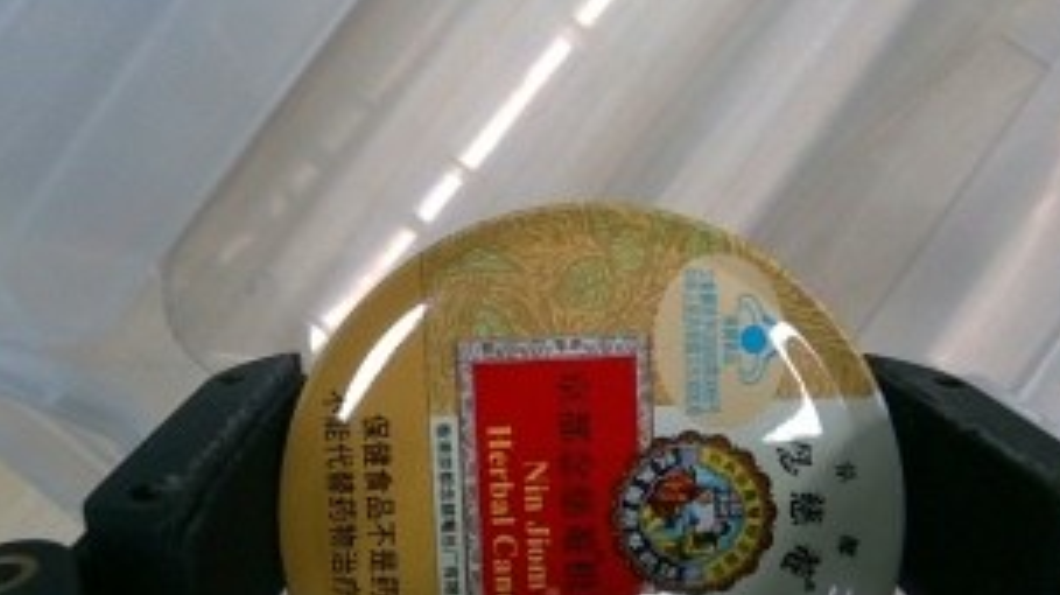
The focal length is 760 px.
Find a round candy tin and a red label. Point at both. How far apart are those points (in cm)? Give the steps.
Round candy tin: at (589, 519), depth ≈ 7.8 cm
Red label: at (557, 446), depth ≈ 7.8 cm
Difference in the image plane ≈ 0.8 cm
Depth difference = 7.8 − 7.8 = 0.0 cm
Distance = √(difference in the image plane² + depth difference²) = √(0.8² + 0.0²) = 0.8 cm
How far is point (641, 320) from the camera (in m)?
0.08
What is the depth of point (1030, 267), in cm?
21.1
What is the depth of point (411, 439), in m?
0.08
